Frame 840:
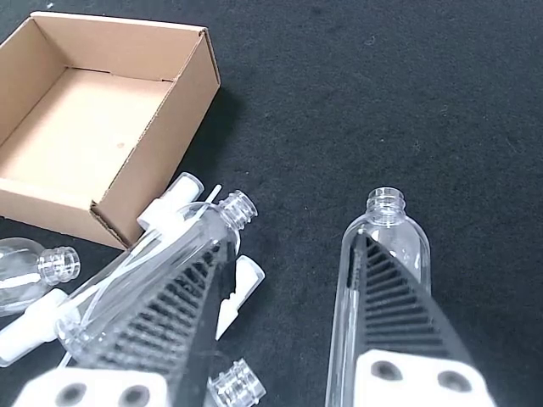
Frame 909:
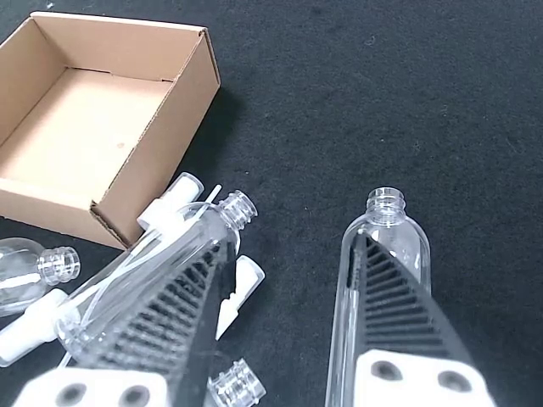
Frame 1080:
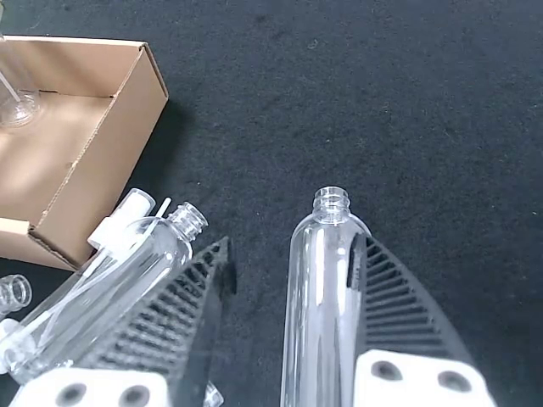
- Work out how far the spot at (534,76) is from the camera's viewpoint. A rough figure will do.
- approx. 27 cm
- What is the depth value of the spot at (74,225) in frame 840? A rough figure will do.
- approx. 22 cm
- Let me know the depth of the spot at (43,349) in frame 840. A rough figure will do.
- approx. 21 cm
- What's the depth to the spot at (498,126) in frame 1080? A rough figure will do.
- approx. 25 cm
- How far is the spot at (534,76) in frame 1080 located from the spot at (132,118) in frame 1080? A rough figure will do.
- approx. 28 cm
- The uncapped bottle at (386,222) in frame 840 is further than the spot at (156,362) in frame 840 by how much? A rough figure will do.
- approx. 10 cm
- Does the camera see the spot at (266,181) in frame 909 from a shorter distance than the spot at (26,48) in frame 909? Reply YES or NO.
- YES
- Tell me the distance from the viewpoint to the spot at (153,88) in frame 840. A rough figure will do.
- approx. 32 cm
